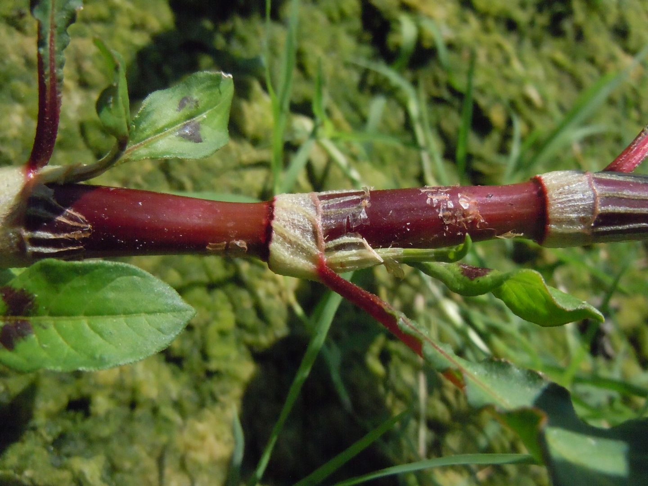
Input: whether the green leaf at (514, 292) is farther from the viewer than the grass blade at (465, 122)
Output: no
Input: So how far away from us is the point at (482, 330) in this picture? Tell me briefly.
Output: Its depth is about 10.7 centimeters.
Input: How far is the point at (213, 106) from me, looking through this camera? Tell me briefly.
Output: Maybe 7.4 centimeters.
Input: depth from camera for the point at (245, 3)
Tell me briefly.
Output: It's about 10.2 centimeters away.
Input: What's the camera depth reading for the point at (418, 287)? Tell me briefly.
Output: That's 10.7 centimeters.
Input: How long would a straight line from the grass blade at (465, 122) to the green leaf at (514, 292) be? Tell me briefly.
Output: 4.9 centimeters
Input: Taking depth into account, what's the distance between the point at (245, 3) and the point at (418, 287)? Tell me briefly.
Output: ~4.8 centimeters
